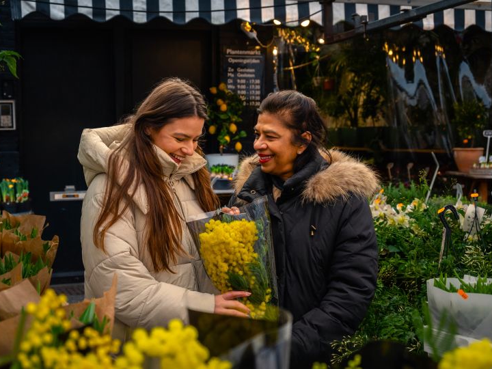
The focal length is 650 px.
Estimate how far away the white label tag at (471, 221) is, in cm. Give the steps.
Opposite edges: (477, 206), (471, 234)
True size ≈ 16.9 cm
Apparent size = √((477 − 471)² + (234 − 206)²) = 29 px
Depth = focal length × true size ÷ apparent size = 650 × 16.9 ÷ 29 = 378.8 cm
